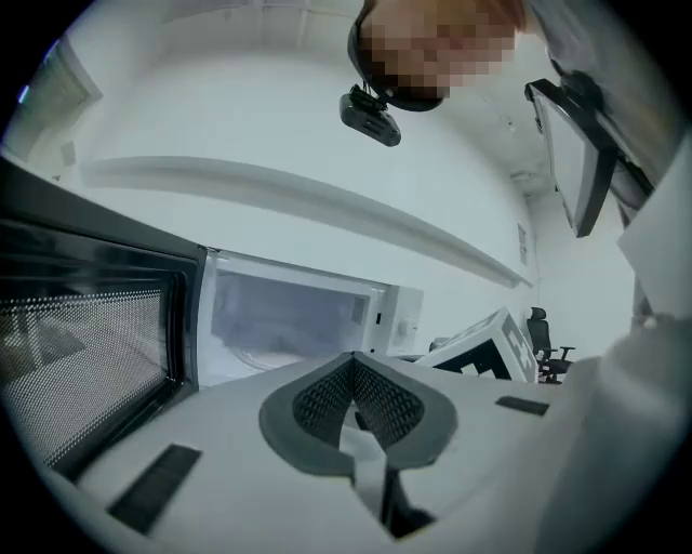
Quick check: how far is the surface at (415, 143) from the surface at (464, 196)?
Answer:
57.6 centimetres.
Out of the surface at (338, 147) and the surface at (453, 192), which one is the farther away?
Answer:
The surface at (453, 192).
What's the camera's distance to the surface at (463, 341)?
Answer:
8.8 centimetres.
